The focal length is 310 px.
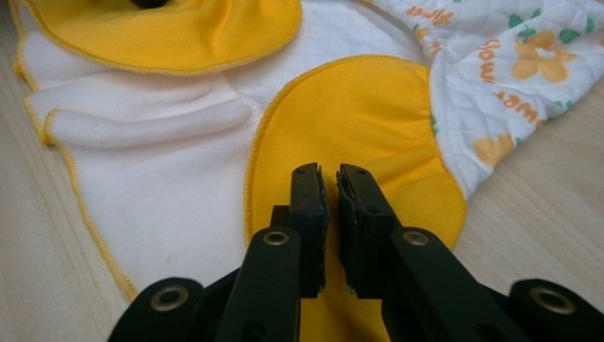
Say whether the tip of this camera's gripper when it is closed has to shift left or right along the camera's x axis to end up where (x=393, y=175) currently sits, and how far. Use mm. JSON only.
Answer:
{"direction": "right", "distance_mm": 20}

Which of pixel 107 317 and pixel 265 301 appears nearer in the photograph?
pixel 265 301

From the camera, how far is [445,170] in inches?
4.63

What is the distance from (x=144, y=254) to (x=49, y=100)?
0.309 feet

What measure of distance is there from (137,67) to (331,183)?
0.359 feet

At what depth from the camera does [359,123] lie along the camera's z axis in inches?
4.27

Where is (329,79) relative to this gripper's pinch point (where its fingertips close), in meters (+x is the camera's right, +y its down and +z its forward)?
(0.002, -0.041, 0.004)

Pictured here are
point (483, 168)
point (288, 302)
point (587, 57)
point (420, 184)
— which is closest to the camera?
point (288, 302)

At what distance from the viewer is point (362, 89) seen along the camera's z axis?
4.80 inches

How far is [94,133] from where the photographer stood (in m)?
0.135

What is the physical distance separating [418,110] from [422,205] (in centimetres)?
5.1

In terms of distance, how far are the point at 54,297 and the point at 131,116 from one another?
0.076 meters

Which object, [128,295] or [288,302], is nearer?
[288,302]

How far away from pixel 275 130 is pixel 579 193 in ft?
0.393

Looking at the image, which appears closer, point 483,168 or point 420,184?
point 420,184

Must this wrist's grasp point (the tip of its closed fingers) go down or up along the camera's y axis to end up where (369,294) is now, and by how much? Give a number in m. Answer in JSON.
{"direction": "down", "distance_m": 0.023}

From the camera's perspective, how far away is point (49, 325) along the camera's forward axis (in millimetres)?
101

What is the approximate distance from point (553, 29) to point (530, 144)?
6.1cm

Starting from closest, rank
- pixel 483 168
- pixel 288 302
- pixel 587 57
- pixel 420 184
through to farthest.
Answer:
pixel 288 302, pixel 420 184, pixel 483 168, pixel 587 57

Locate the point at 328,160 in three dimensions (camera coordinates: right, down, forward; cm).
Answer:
(0.9, -0.3, 10.0)

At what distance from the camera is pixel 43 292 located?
105 millimetres

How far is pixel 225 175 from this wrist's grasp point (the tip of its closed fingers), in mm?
41

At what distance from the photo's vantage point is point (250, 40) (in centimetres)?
15.2

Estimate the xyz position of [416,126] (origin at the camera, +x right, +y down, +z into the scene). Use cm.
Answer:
(4.7, -1.8, 12.6)

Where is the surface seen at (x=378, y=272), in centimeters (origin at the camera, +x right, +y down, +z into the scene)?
(1.8, 2.4, 7.3)

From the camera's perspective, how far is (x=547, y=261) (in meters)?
0.108

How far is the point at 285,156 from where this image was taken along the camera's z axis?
0.098m
